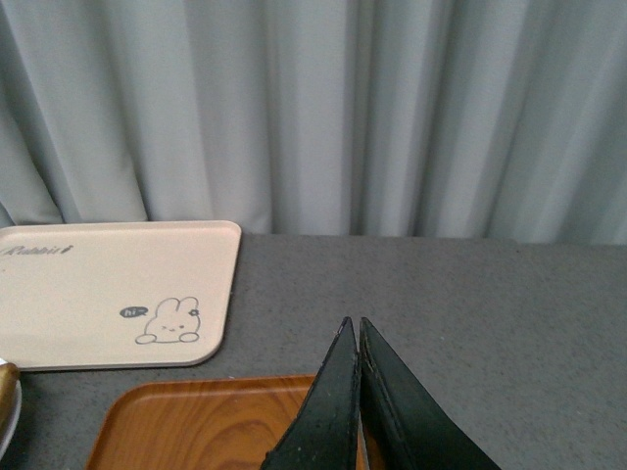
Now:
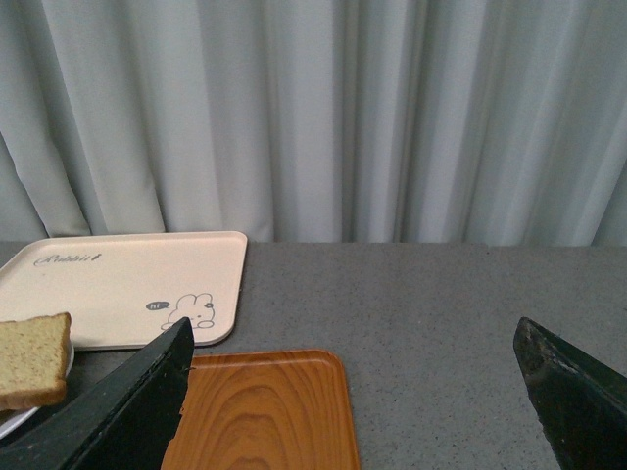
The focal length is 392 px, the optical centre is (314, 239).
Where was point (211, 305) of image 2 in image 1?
[196, 312]
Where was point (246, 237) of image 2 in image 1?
[240, 228]
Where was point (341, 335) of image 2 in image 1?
hidden
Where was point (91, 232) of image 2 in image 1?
[63, 219]
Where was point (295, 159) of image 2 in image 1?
[297, 138]
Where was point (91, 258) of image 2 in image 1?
[61, 251]
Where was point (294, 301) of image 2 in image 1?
[294, 308]
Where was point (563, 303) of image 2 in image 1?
[611, 316]
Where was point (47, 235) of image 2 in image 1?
[12, 222]
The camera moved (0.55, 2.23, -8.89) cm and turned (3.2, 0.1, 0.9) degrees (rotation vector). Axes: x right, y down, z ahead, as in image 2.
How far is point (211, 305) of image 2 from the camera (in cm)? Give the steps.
Same point in image 1: (196, 312)
Lens distortion: small
Corrected for the turn = (196, 312) rotated by (-3.2, -0.1, -0.9) degrees = (195, 337)
Disparity in y = 337 - 305 = 32 px
Pixels from centre = 337 - 239 = 98 px
Depth = (focal length * move down - pixels from centre * move ahead) / disparity = (392 * 2.23 - 98 * (-8.89)) / 32 = (874.16 - (-871.22)) / 32 = 1745.38 / 32 = 54.5 cm
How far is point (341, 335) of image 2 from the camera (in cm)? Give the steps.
Same point in image 1: hidden, so can't triangulate
Estimated depth: about 49.5 cm
